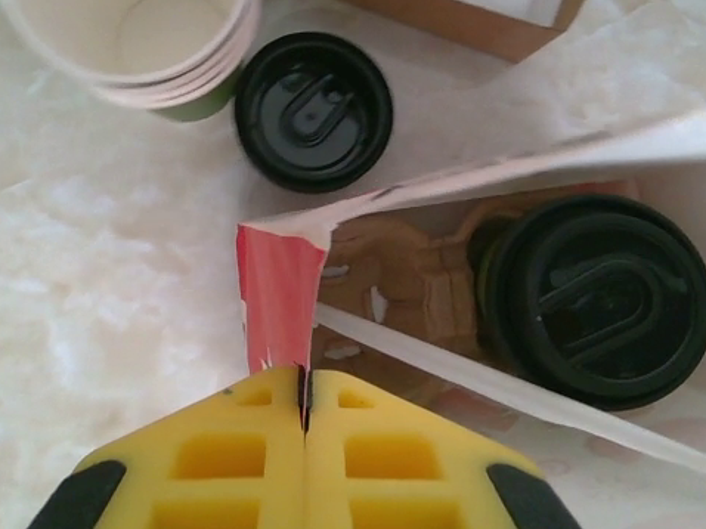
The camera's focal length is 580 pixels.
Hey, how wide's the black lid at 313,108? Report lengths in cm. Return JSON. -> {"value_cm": 8.8}
